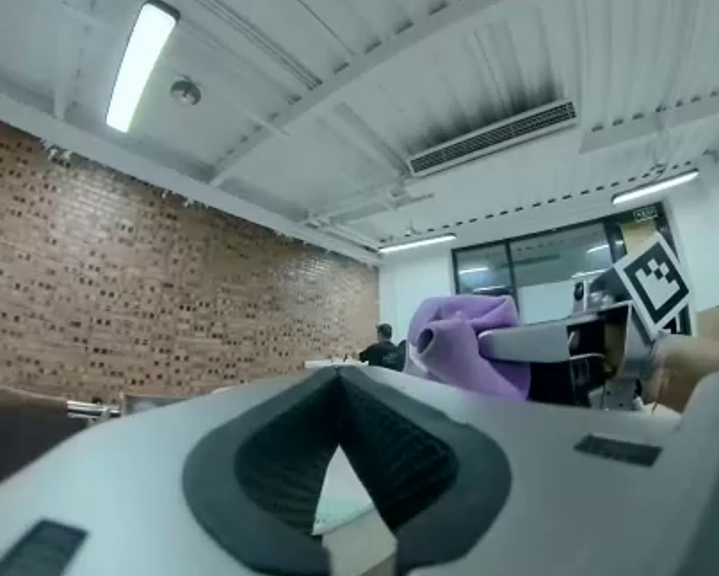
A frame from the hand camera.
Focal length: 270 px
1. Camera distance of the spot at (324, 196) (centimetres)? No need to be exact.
406 cm.
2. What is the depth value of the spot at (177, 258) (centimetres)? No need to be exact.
297 cm.
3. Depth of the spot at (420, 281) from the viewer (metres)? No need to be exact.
6.16 m.
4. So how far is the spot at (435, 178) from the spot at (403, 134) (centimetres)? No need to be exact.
64 cm.
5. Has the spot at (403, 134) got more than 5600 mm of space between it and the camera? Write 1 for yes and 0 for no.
0
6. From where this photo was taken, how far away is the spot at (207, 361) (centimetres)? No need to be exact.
328 cm.
